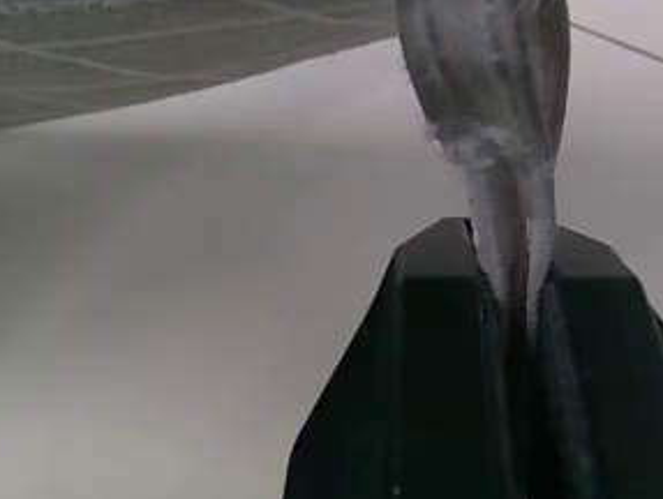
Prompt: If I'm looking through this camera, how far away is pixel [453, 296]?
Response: Somewhere near 72 mm.

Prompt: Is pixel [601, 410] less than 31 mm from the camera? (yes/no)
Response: no

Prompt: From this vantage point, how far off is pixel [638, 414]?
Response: The depth is 63 mm.

